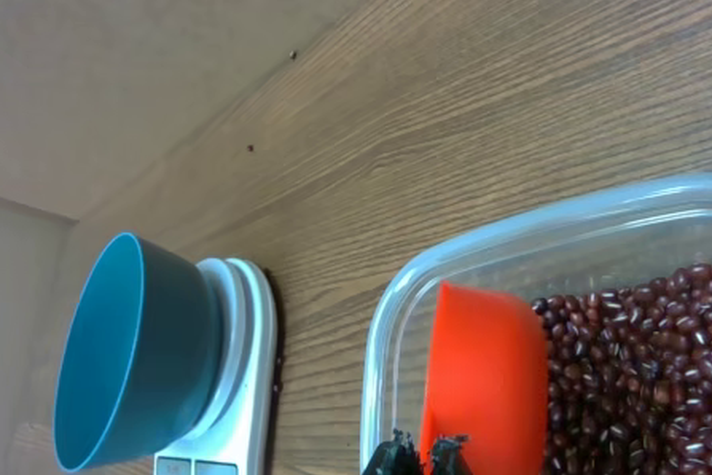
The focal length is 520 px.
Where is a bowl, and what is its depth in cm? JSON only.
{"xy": [137, 376], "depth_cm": 30.5}
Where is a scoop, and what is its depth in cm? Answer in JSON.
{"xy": [488, 386], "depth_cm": 12.1}
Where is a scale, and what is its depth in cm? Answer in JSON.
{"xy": [207, 467], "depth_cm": 37.7}
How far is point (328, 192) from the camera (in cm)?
39.6
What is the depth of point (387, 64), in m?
0.385
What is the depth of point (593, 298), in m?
0.203
